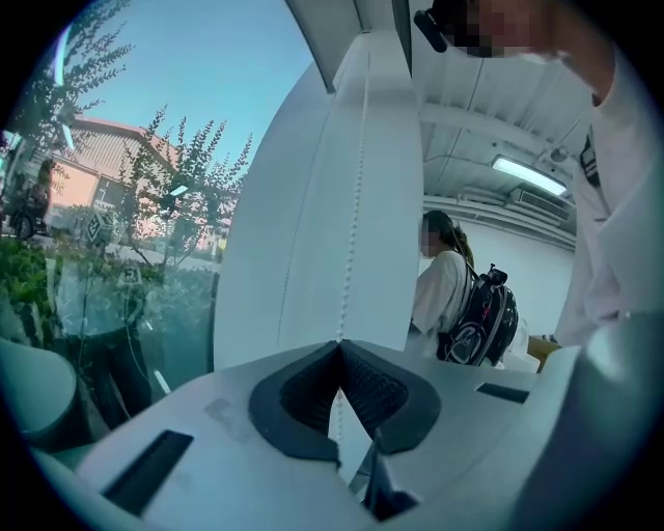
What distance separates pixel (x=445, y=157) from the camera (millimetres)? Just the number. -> 1536
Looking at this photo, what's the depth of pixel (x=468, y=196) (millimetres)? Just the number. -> 1875
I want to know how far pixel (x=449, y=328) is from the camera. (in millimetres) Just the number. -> 455
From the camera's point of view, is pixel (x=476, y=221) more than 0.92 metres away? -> Yes
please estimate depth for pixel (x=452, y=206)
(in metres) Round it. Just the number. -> 2.00
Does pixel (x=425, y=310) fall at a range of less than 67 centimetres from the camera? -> Yes
